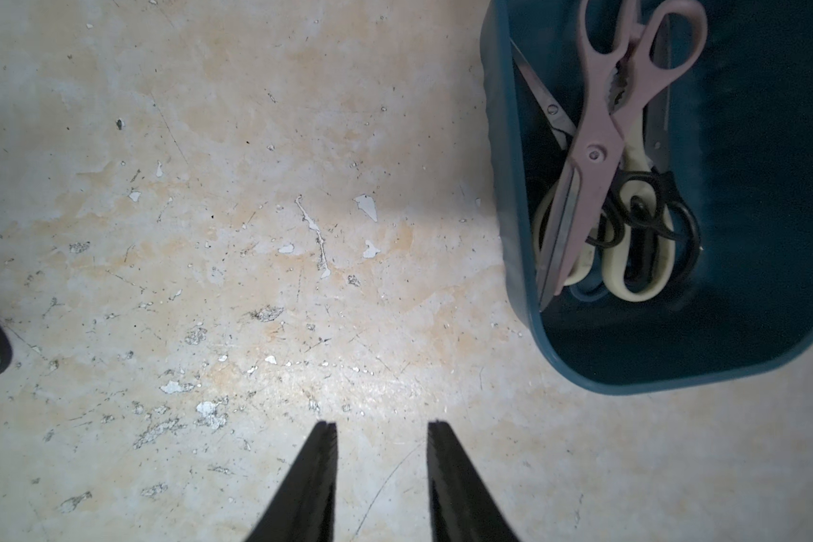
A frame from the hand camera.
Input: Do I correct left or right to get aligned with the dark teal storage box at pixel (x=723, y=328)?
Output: It's right for the dark teal storage box at pixel (x=723, y=328).
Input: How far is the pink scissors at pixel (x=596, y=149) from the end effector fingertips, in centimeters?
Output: The pink scissors at pixel (x=596, y=149) is 18.5 centimeters away.
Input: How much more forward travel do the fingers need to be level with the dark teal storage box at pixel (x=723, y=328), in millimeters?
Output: Around 94 millimeters to go.
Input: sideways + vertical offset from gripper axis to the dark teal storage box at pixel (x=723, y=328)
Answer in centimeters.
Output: To center the dark teal storage box at pixel (x=723, y=328) on the tool axis, the gripper moves 20.9 centimeters right and 3.5 centimeters down.
